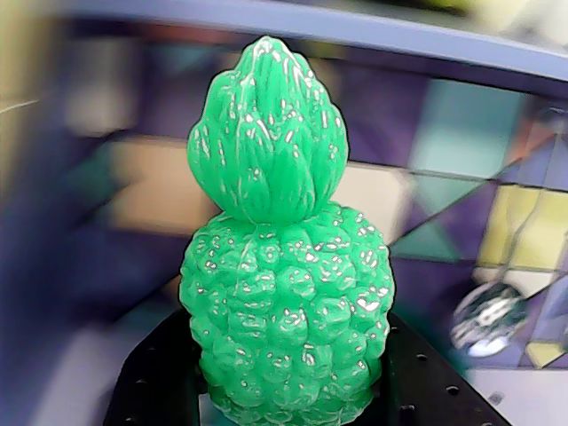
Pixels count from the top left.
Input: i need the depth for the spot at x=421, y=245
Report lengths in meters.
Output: It's about 0.332 meters away.
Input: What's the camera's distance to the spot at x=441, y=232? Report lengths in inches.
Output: Maybe 13.0 inches.
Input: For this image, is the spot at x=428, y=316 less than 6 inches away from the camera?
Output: no
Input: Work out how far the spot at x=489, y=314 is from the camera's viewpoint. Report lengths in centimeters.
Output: Its depth is about 33.0 centimeters.
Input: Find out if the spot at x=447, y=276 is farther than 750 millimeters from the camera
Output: no
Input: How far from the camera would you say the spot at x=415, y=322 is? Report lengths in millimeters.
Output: 353 millimeters or so.
